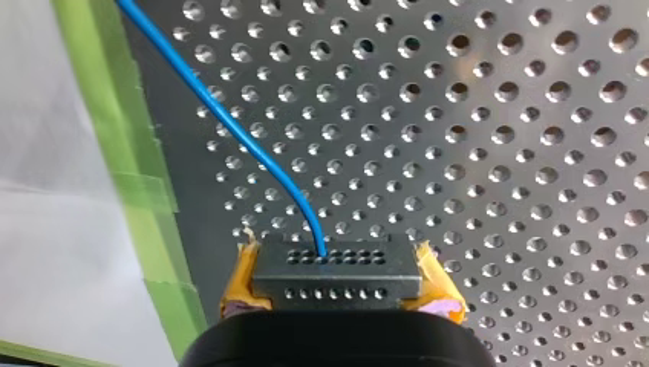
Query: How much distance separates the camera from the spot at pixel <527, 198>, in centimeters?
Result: About 22.2 cm
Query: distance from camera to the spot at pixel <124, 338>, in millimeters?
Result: About 406 mm
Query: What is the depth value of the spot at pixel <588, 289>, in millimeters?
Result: About 241 mm
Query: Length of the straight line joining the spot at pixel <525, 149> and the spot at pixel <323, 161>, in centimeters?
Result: About 9.8 cm
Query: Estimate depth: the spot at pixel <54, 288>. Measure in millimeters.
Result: About 395 mm
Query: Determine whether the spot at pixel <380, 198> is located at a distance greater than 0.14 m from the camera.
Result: Yes
